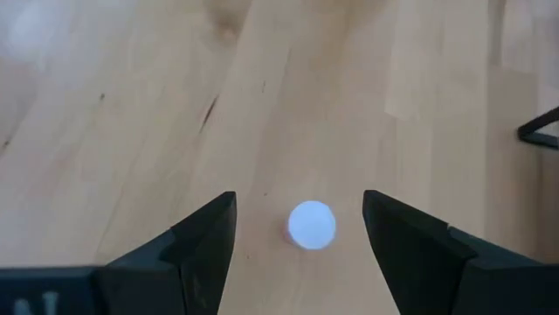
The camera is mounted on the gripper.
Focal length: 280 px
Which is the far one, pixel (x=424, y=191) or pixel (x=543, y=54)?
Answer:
pixel (x=543, y=54)
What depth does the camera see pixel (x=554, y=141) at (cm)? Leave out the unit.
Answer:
24.7
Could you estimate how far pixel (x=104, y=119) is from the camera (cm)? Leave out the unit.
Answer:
23.1
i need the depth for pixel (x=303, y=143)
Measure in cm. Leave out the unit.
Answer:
23.6
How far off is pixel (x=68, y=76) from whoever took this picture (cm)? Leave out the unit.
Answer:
24.0
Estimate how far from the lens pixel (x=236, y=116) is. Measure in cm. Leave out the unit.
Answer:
23.9
